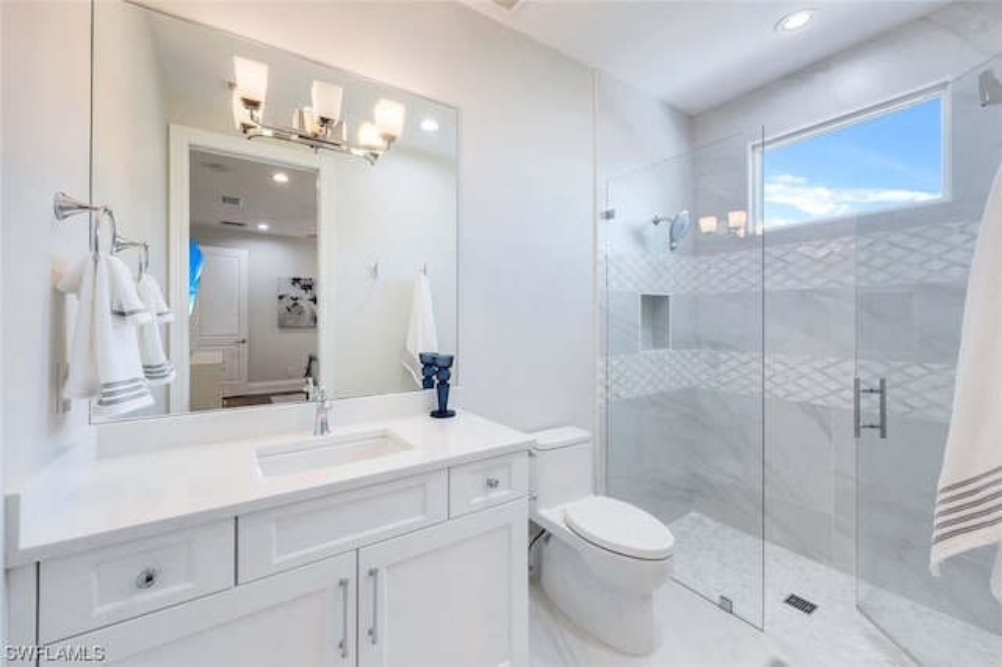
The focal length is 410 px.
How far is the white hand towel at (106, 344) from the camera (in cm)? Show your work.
Opposite edges: (100, 253), (109, 416)
Actual span: about 36.0 cm
Span in the image = sqrt((109 - 100)^2 + (416 - 253)^2) = 163 px
Depth = focal length * actual span / span in the image = 410 * 36.0 / 163 = 90.6 cm
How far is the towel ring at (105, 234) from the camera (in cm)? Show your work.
Opposite edges: (104, 206), (105, 254)
Actual span: about 12.3 cm
Span in the image = sqrt((105 - 104)^2 + (254 - 206)^2) = 48 px
Depth = focal length * actual span / span in the image = 410 * 12.3 / 48 = 105.1 cm
